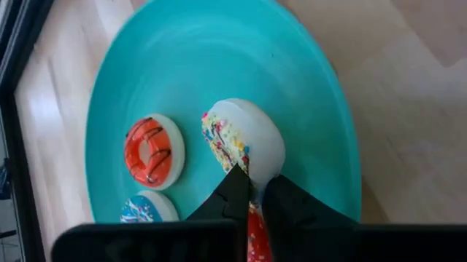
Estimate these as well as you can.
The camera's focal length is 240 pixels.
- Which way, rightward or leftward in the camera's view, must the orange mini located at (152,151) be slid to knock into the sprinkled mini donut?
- rightward
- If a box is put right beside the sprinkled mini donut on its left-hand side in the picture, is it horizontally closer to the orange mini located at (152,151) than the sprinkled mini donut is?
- yes
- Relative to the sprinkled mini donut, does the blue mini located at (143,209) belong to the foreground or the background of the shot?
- the background
